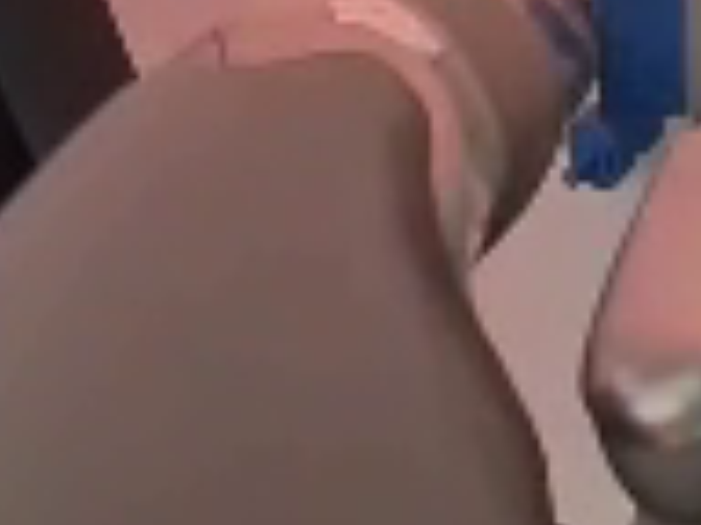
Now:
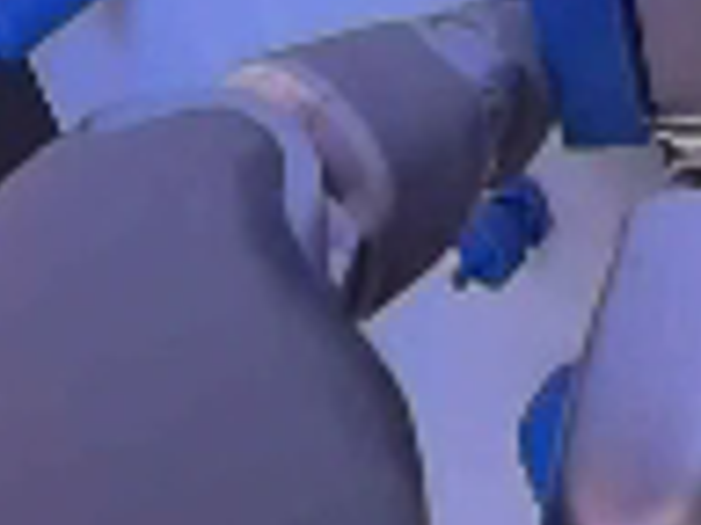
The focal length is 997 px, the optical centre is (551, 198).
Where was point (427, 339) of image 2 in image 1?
[518, 268]
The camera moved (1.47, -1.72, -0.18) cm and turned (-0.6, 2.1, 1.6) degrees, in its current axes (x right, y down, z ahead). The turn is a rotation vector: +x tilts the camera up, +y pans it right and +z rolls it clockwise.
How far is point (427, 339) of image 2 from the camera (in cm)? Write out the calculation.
In image 1: (518, 268)
Lens distortion: too large to triangulate
Depth by eye: about 25.6 cm
